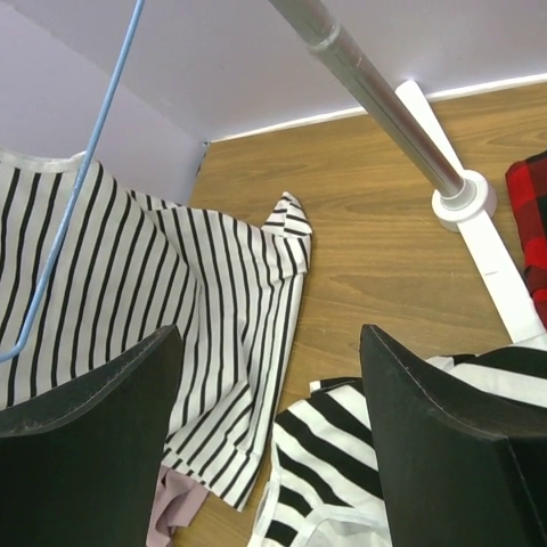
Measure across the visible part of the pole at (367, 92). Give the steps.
True span ≈ 2.2 cm
Edge pixels: (359, 101), (383, 79)
Apparent span = √((383 − 359)² + (101 − 79)²) = 33 px
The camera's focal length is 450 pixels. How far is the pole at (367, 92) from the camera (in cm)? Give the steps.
Distance from the camera = focal length × true span ÷ apparent span = 450 × 2.2 ÷ 33 = 30.0 cm
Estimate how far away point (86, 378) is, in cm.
9.8
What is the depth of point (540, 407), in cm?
30.3
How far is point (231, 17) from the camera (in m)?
0.536
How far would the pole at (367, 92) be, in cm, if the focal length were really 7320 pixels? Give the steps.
Distance from the camera = focal length × true span ÷ apparent span = 7320 × 2.2 ÷ 33 = 488.0 cm
